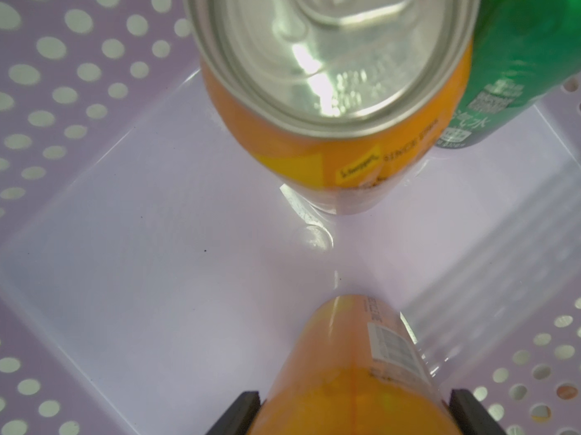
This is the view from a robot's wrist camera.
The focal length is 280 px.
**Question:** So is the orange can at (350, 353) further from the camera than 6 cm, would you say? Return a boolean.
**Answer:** True

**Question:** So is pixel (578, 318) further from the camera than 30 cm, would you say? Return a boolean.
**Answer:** False

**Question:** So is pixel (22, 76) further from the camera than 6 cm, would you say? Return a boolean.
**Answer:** True

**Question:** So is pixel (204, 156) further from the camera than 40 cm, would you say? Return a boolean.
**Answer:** False

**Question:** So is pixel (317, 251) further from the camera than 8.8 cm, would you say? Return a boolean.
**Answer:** True

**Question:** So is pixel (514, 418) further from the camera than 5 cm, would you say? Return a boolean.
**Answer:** True

